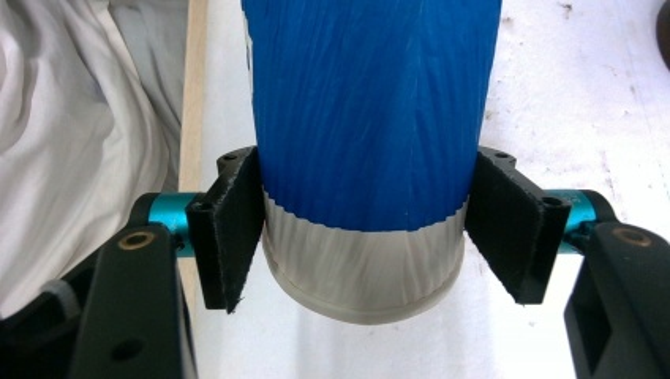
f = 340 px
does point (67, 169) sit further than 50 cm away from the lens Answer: No.
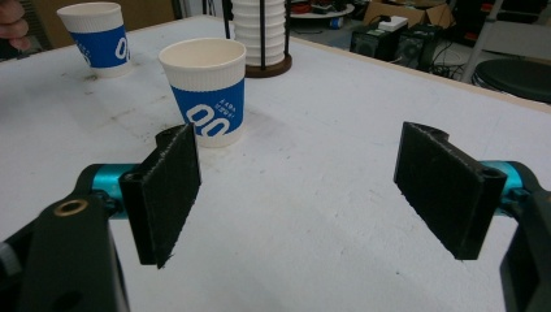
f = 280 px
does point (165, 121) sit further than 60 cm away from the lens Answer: No.
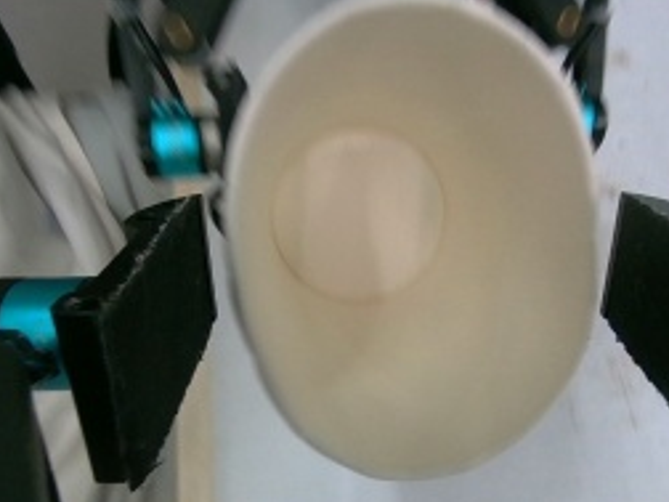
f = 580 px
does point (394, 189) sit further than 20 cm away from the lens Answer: No.
